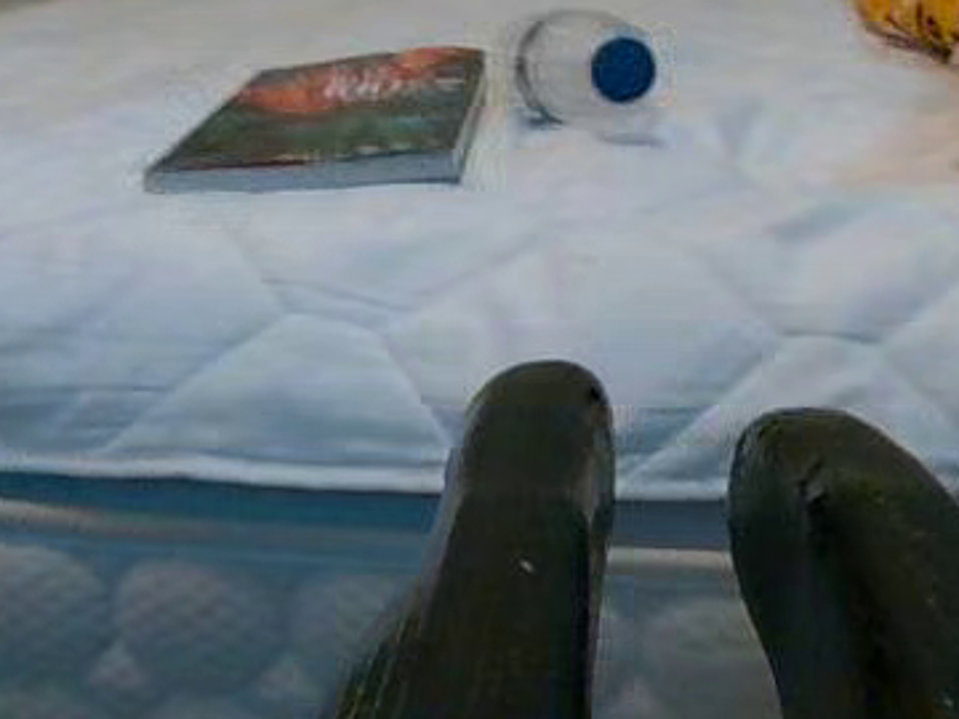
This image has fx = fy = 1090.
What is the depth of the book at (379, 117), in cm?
54.9
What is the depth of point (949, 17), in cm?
70.6
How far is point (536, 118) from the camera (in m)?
0.55
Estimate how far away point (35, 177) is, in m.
0.48
